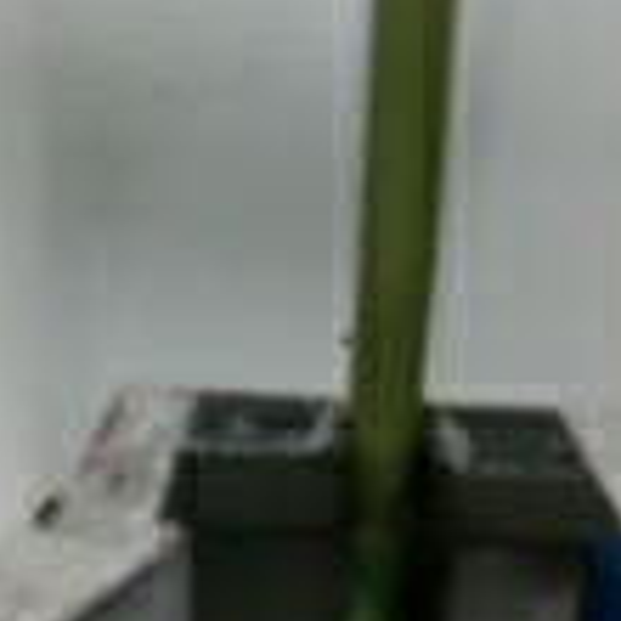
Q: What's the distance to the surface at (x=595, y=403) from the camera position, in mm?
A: I'd say 227 millimetres.
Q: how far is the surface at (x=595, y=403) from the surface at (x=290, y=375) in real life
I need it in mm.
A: 82 millimetres
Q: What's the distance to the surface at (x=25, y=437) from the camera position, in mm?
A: Maybe 225 millimetres.
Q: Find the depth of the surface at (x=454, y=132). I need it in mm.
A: 197 millimetres, roughly.
